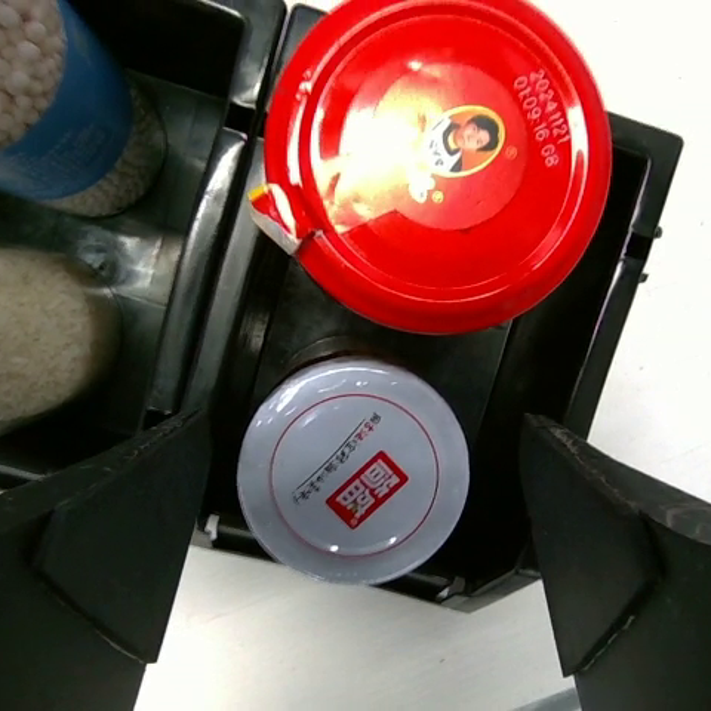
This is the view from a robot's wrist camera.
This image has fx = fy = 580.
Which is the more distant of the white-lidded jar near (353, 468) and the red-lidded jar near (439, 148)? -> The white-lidded jar
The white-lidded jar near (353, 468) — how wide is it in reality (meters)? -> 0.05 m
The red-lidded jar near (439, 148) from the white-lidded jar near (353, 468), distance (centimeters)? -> 7 cm
